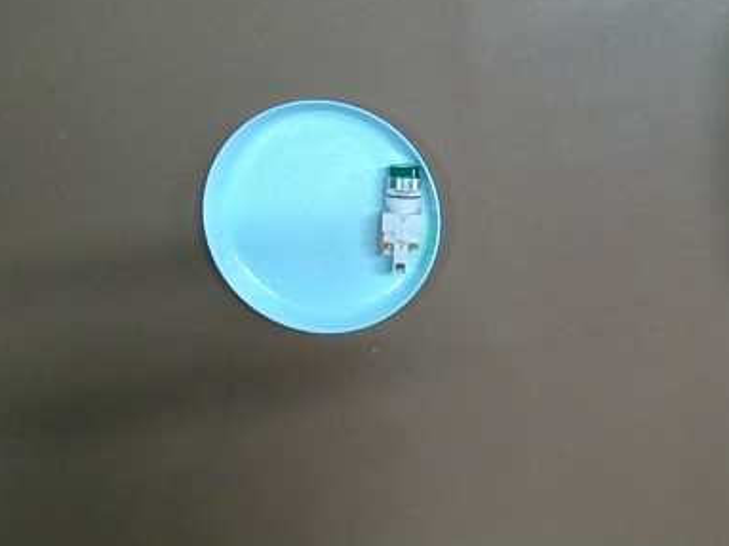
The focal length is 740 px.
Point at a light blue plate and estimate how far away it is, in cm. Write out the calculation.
Pixel: (292, 206)
Edge pixels: (204, 216), (440, 216)
Size in pixels = 440 − 204 = 236 px
Physical size ≈ 18.6 cm
Distance = focal length × physical size / size in pixels = 740 × 18.6 / 236 = 58.3 cm
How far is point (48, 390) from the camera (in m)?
0.634
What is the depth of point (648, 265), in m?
0.604
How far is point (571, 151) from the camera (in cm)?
57.6
